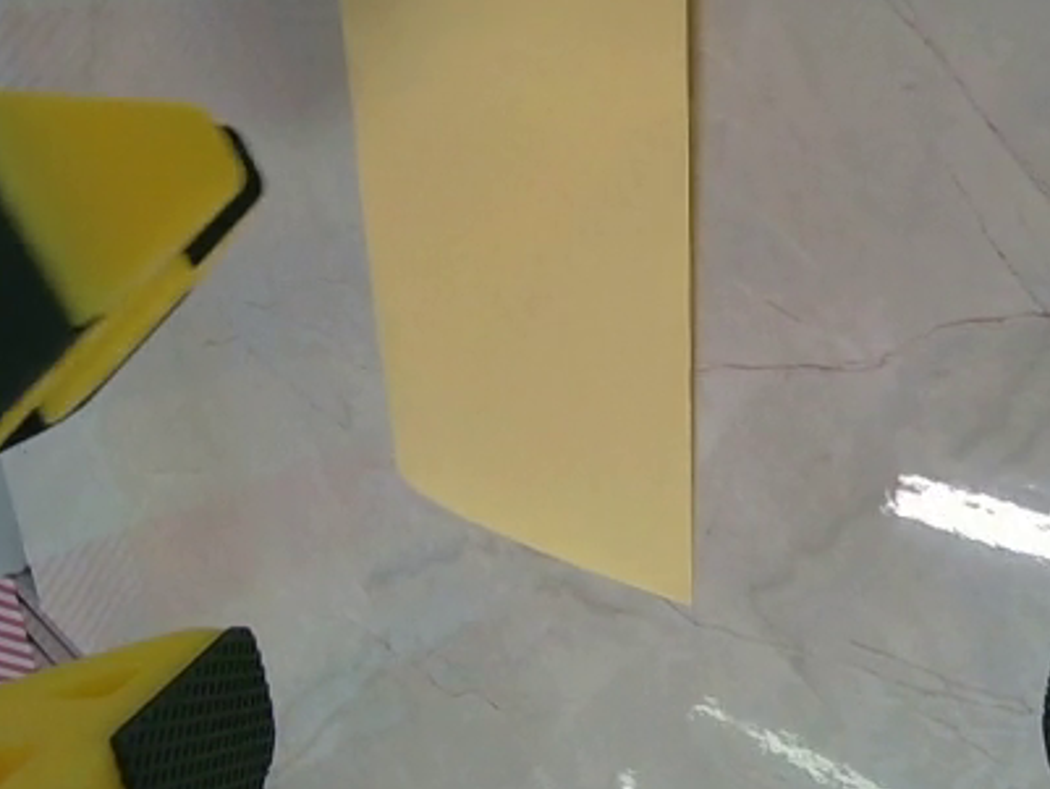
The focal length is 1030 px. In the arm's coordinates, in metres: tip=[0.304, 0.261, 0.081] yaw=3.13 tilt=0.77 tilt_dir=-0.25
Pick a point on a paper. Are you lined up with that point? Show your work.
Paper: pixel (525, 103)
Going straight down, the gripper lands at: (1007, 429)
Error right in the image ≈ -0.098 m
Error up in the image ≈ 0.038 m
Image right, in the arm's axes = (cos(yaw), sin(yaw)) = (cos(3.13), sin(3.13)) = (-1.000, 0.012)
Image up, in the arm's axes = (-sin(yaw), cos(yaw)) = (-0.012, -1.000)
Move = error right · image right + error up · image up = -0.098 · (-1.000, 0.012) + 0.038 · (-0.012, -1.000) = (0.098, -0.039) m
Target = tip + move = (0.304, 0.261) + (0.098, -0.039) = (0.402, 0.222) m
Distance to move = √(0.098² + (-0.039)²) = 0.105 m
Lined up (within 0.02 m)? 0.105 ≥ 0.02, so no
